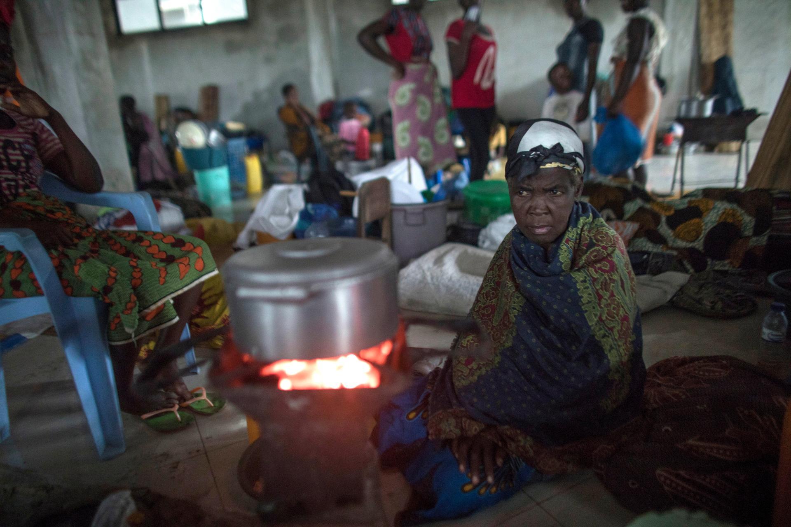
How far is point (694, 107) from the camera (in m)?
4.947
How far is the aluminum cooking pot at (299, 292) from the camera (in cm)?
83.8
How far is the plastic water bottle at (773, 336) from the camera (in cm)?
210.9
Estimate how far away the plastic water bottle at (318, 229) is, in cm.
363.3
